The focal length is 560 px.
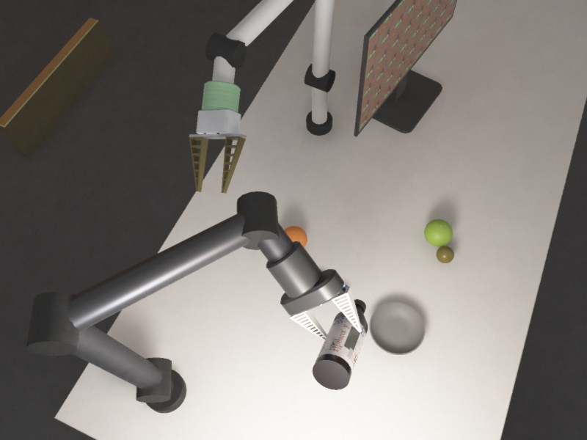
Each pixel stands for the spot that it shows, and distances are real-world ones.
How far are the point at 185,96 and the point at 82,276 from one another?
1.047 meters

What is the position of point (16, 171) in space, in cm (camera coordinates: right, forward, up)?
(-130.4, 261.8, 22.6)

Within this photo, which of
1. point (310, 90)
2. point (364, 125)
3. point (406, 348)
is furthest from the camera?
point (310, 90)

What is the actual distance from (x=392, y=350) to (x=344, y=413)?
0.571 feet

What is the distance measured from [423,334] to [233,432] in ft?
1.531

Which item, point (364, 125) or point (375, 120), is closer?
point (364, 125)

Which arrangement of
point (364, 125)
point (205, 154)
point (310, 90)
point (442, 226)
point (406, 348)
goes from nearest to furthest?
point (205, 154) < point (406, 348) < point (442, 226) < point (364, 125) < point (310, 90)

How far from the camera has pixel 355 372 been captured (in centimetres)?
124.2

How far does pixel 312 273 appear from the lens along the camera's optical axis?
931 millimetres

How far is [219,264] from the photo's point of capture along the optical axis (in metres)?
1.384

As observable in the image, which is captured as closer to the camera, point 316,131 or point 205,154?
point 205,154

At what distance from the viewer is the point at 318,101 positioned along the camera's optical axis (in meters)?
1.469

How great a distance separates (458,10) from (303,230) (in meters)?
0.979

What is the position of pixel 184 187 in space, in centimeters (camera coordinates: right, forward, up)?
(-49.9, 254.6, 14.9)

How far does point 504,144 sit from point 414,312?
1.902ft

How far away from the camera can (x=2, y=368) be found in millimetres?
2155

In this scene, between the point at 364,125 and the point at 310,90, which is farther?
the point at 310,90

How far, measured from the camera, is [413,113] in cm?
159.0

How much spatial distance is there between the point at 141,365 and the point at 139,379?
0.104 ft

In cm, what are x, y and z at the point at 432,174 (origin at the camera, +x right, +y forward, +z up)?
(37.4, 149.7, 12.3)

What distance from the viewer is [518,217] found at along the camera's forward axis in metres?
1.424

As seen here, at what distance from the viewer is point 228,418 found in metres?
1.201

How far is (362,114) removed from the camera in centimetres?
137.7
